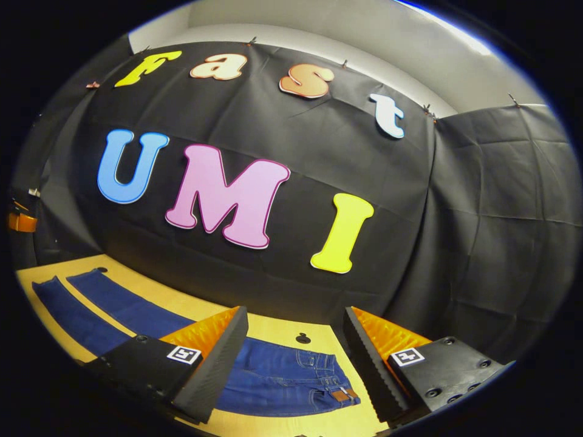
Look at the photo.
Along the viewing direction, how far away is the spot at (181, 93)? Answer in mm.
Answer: 538
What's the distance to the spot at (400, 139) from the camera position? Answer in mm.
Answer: 713
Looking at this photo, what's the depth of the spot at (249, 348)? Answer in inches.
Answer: 16.3
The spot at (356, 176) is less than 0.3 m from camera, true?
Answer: no
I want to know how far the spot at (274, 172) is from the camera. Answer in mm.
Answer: 604
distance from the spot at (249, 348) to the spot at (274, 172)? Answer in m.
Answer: 0.607
